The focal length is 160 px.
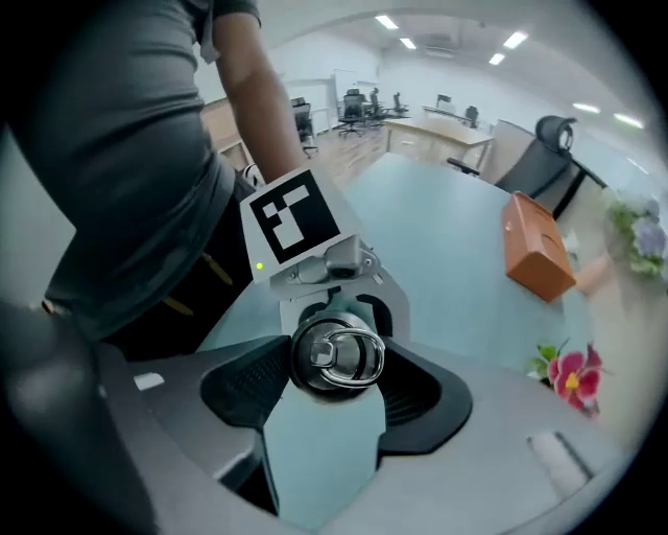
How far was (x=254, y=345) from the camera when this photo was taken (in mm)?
67

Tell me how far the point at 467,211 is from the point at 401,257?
260 millimetres

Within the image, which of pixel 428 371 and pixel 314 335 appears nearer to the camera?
pixel 428 371

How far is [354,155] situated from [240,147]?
218.8 cm

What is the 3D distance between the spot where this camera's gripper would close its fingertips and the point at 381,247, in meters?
0.222

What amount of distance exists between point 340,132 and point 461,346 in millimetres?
5165

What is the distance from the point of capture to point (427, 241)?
0.287 meters

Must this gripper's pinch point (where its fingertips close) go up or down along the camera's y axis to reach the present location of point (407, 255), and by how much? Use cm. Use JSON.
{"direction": "up", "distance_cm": 6.6}

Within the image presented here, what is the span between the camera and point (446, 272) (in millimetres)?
247

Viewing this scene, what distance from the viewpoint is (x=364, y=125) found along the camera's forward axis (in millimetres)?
3601

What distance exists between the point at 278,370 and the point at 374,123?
5567 millimetres

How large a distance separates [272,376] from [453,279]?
294mm

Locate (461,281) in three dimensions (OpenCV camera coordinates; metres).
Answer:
(0.222, 0.034, 0.232)

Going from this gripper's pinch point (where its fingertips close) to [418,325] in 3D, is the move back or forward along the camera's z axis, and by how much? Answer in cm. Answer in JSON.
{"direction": "forward", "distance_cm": 9.9}

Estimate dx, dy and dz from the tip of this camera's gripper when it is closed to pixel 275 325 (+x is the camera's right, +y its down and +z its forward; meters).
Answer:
(-0.087, 0.045, 0.117)

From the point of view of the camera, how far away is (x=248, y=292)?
25.9cm

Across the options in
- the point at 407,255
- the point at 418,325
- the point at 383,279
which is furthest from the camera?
the point at 407,255

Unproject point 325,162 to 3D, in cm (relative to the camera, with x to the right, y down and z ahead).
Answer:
(-19.8, -179.7, 254.6)

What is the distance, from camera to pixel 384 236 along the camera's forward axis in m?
0.304

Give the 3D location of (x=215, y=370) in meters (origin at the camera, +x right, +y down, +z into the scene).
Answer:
(-0.043, 0.038, 0.041)

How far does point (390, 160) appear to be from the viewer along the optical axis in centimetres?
50.4

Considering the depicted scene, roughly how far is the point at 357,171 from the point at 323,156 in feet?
3.424

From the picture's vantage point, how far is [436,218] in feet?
1.051

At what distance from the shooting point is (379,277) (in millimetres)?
127

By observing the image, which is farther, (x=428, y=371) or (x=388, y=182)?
(x=388, y=182)

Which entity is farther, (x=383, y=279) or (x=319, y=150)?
(x=319, y=150)

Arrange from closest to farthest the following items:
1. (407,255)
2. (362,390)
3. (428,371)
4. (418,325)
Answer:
(428,371) < (362,390) < (418,325) < (407,255)
